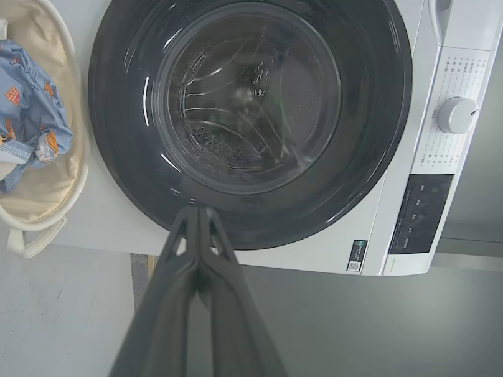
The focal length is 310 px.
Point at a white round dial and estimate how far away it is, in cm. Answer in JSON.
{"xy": [458, 113], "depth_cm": 42.2}
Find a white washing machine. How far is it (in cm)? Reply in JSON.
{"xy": [364, 228], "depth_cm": 51.8}
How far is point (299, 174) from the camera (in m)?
0.509
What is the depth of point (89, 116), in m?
0.540
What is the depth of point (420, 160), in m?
0.465
